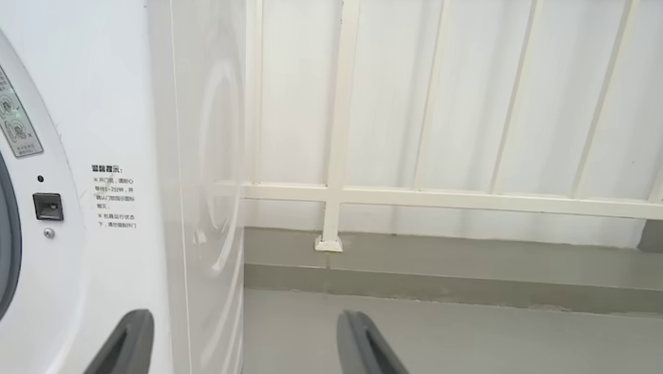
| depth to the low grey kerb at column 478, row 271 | 126 cm |
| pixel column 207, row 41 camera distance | 44 cm |
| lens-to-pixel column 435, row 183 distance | 144 cm |
